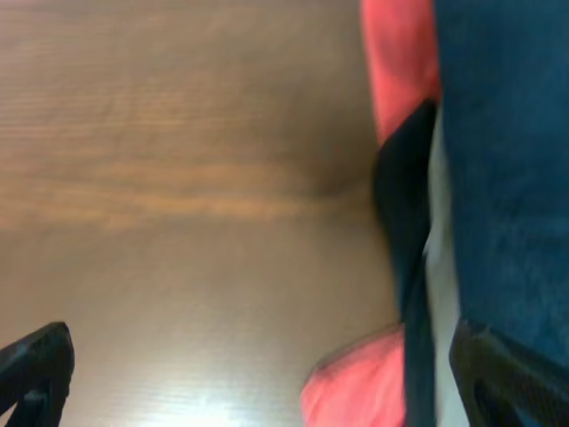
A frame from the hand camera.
wrist frame vert delta from the gripper axis to the navy garment located at (542,57) ... up by 6.0 cm
the navy garment located at (542,57) offset from gripper (L/R) ... right by 18.1 cm
the navy garment located at (542,57) forward distance from tips along the gripper's pointing direction ... 19.3 cm
